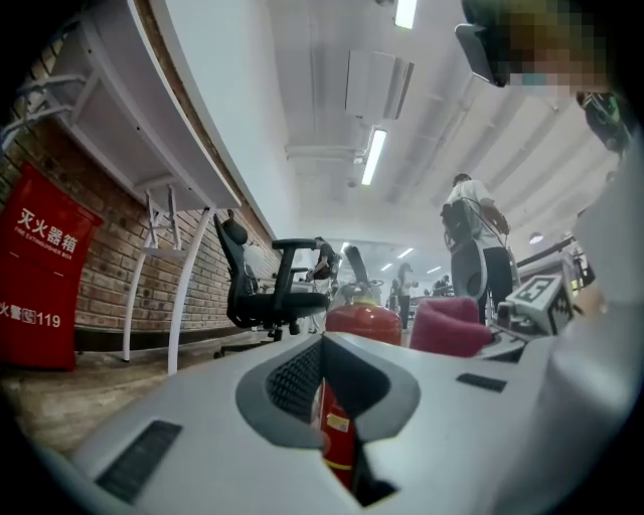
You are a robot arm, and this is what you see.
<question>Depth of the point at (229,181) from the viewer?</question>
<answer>The depth is 1.18 m.</answer>
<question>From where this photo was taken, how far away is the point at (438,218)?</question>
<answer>Approximately 3.88 m.</answer>
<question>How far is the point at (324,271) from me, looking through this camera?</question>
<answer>Around 2.36 m.</answer>
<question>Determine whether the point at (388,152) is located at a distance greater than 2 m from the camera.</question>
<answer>yes</answer>
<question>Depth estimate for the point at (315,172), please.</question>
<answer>The camera is 2.93 m from the point at (315,172).</answer>
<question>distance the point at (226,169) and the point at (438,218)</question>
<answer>That's roughly 5.19 m.</answer>
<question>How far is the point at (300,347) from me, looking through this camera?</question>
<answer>0.09 m from the camera.</answer>
